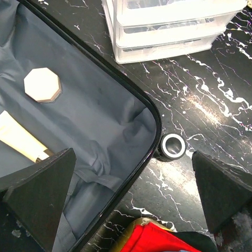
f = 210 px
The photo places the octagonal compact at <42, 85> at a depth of 400 mm.
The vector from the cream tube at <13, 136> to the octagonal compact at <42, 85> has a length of 113 mm.
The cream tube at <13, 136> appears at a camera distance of 399 mm.
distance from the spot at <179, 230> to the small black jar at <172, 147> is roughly 174 mm
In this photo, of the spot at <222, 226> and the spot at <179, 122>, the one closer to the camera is the spot at <222, 226>.
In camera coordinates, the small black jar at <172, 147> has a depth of 391 mm.
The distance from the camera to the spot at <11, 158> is 397 mm.
